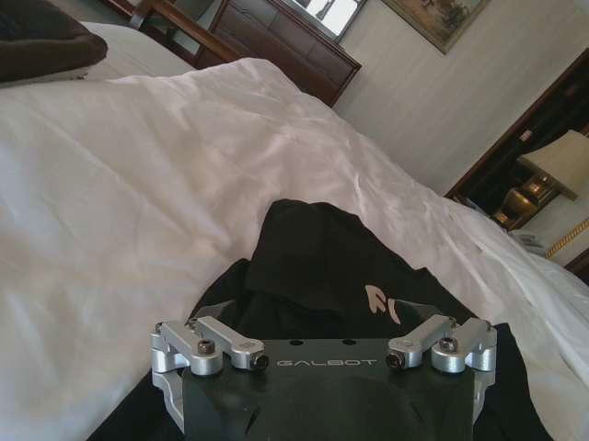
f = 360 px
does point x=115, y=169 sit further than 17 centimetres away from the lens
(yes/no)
yes
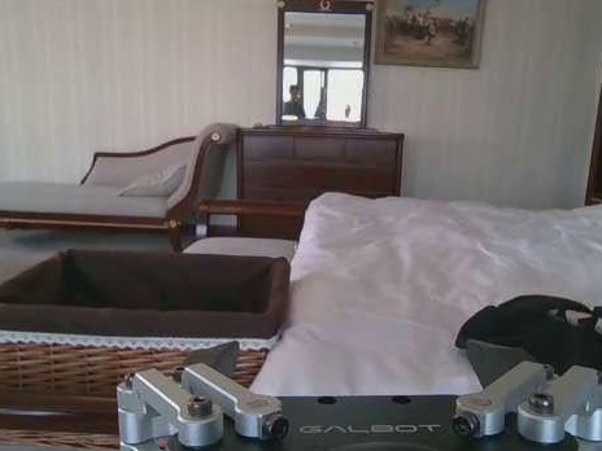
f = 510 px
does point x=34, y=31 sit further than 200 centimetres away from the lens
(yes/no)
yes
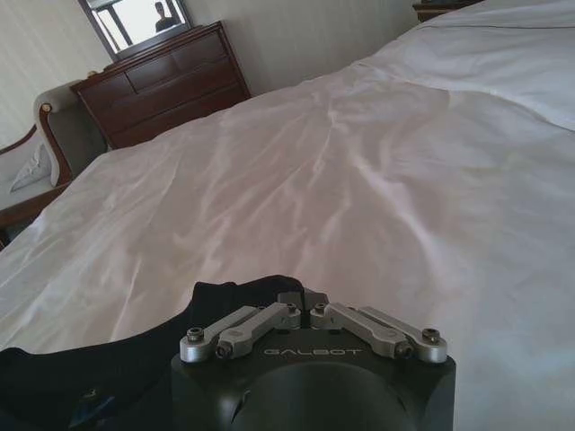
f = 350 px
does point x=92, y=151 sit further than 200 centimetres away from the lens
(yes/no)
yes
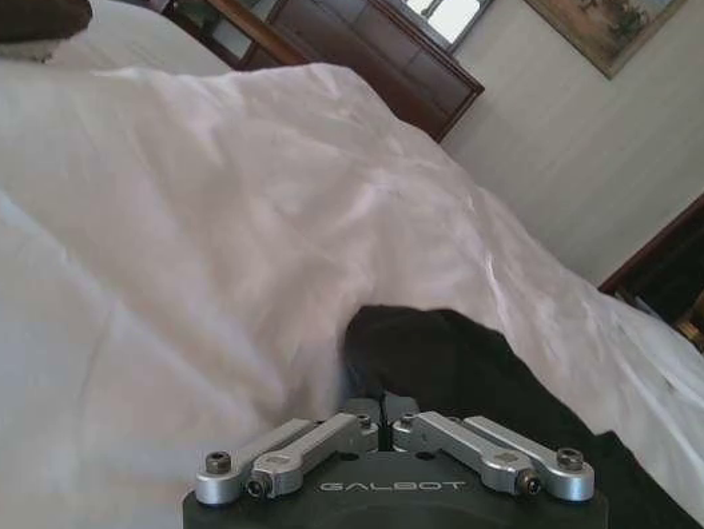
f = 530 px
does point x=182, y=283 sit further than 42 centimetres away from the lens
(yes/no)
no
